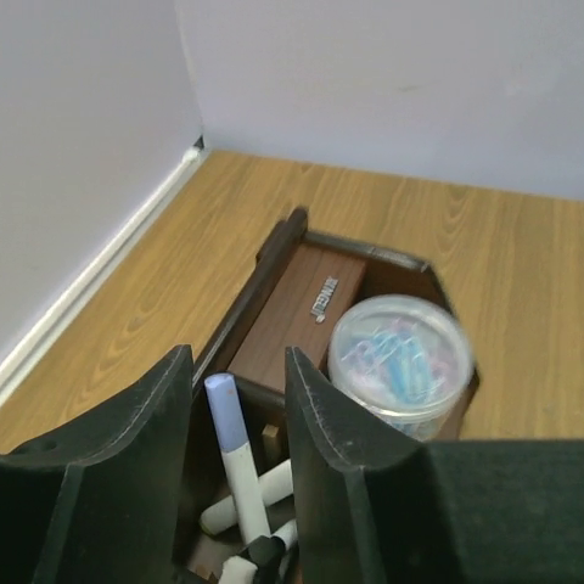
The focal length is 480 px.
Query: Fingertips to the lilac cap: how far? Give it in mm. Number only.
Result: 46
